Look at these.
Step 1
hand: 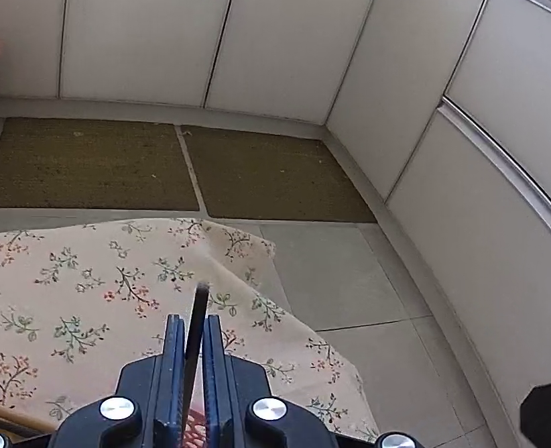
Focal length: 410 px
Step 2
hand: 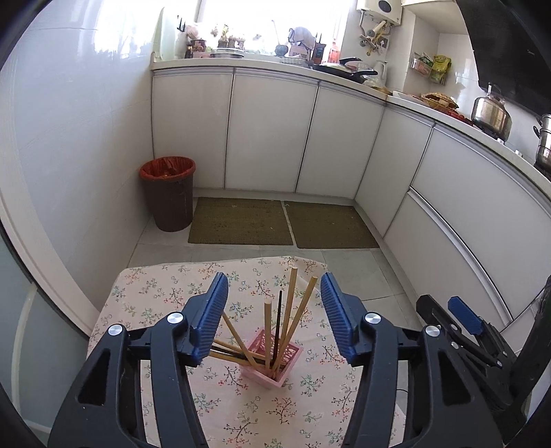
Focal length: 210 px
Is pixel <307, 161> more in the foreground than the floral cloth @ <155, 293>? no
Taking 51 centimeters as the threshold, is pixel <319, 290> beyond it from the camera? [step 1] yes
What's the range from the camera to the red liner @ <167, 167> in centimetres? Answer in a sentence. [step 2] The scene depth at the red liner @ <167, 167> is 93.1 centimeters.
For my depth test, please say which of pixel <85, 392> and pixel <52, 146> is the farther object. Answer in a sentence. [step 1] As for pixel <85, 392> and pixel <52, 146>, the farther away is pixel <52, 146>.
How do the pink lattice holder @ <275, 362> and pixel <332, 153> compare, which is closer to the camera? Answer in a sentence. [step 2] Comparing the pink lattice holder @ <275, 362> with pixel <332, 153>, the nearer to the camera is the pink lattice holder @ <275, 362>.
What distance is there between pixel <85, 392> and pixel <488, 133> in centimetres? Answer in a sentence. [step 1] The vector from pixel <85, 392> to pixel <488, 133> has a length of 82.2 centimeters.
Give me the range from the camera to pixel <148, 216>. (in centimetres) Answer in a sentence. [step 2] The picture puts pixel <148, 216> at a depth of 98.7 centimeters.
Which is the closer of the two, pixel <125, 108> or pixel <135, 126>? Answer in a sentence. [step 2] Comparing pixel <125, 108> and pixel <135, 126>, the smaller distance from the camera belongs to pixel <125, 108>.
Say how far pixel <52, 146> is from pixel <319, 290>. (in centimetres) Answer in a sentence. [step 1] The distance of pixel <52, 146> from pixel <319, 290> is about 74.0 centimeters.
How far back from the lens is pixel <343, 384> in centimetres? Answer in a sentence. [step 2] The z-distance from the camera to pixel <343, 384> is 31.9 centimeters.
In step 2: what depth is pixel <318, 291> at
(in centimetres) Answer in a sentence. The depth of pixel <318, 291> is 49.6 centimeters.
